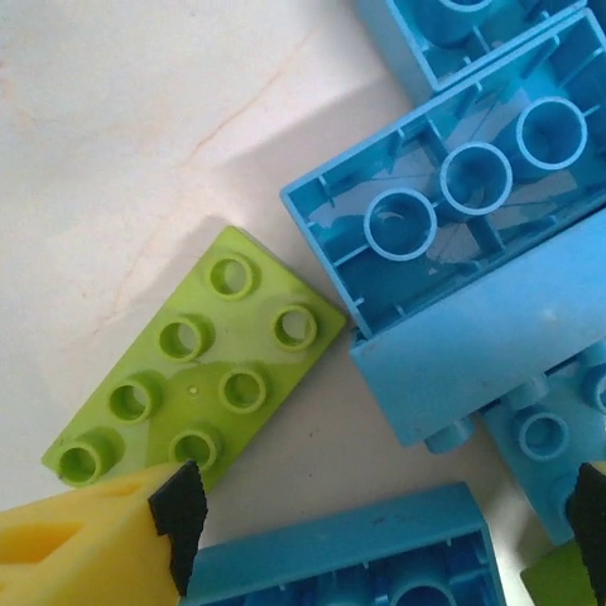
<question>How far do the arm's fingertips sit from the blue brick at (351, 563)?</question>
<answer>~1.6cm.</answer>
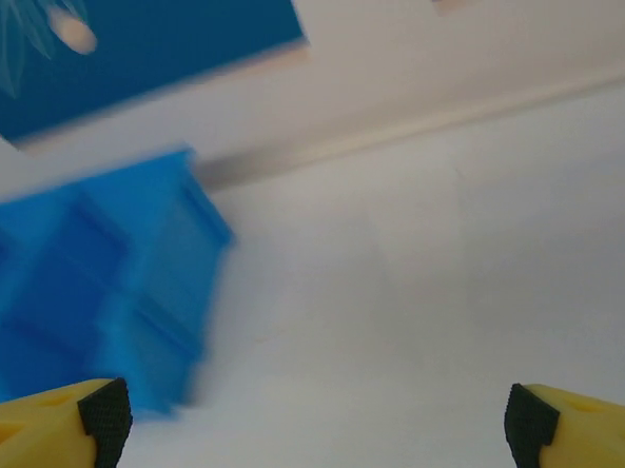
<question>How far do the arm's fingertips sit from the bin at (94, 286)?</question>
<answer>~41.7cm.</answer>
